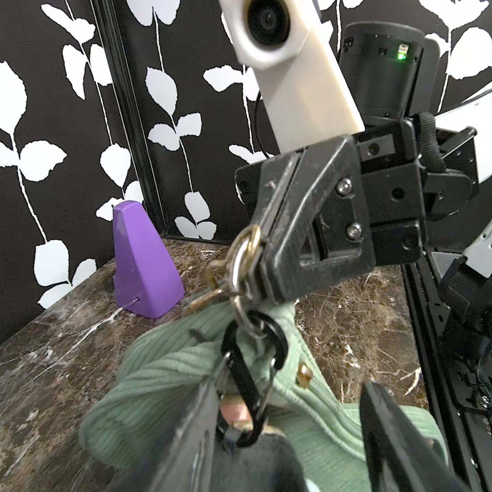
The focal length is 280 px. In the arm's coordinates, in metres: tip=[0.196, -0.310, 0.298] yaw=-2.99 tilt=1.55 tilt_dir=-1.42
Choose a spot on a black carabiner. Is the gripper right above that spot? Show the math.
Black carabiner: at (243, 379)
Going straight down, the gripper lands at: (287, 394)
Offset right in the picture: about -0.013 m
Offset up in the picture: about -0.002 m
Picture right, in the arm's axes = (cos(yaw), sin(yaw)) = (cos(-2.99), sin(-2.99)) = (-0.989, -0.151)
Picture up, in the arm's axes = (-sin(yaw), cos(yaw)) = (0.151, -0.989)
Move = offset right * picture right + offset up * picture up = -0.013 * (-0.989, -0.151) + (-0.002) * (0.151, -0.989) = (0.013, 0.004) m
Goal = tip + move = (0.196, -0.310) + (0.013, 0.004) = (0.209, -0.306) m
Distance to move = sqrt(0.013^2 + 0.004^2) = 0.014 m
Lined up (within 0.02 m)? 0.014 < 0.02, so yes
